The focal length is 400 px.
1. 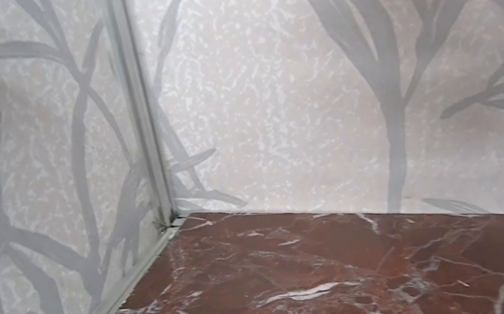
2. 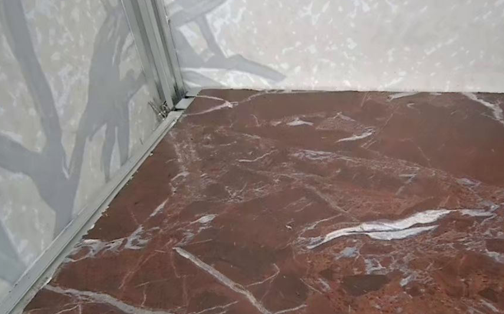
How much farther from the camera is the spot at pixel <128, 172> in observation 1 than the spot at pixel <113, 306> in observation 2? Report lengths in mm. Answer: 402 mm
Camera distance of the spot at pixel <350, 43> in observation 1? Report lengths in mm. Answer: 569 mm
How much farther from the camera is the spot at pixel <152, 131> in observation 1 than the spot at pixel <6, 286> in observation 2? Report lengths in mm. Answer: 339 mm
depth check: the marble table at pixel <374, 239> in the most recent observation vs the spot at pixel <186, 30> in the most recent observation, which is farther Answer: The spot at pixel <186, 30> in the most recent observation
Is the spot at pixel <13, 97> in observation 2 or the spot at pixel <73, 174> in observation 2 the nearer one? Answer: The spot at pixel <13, 97> in observation 2
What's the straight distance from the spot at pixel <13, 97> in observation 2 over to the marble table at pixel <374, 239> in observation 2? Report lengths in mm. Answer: 306 mm
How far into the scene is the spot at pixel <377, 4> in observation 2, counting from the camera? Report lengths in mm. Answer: 414 mm
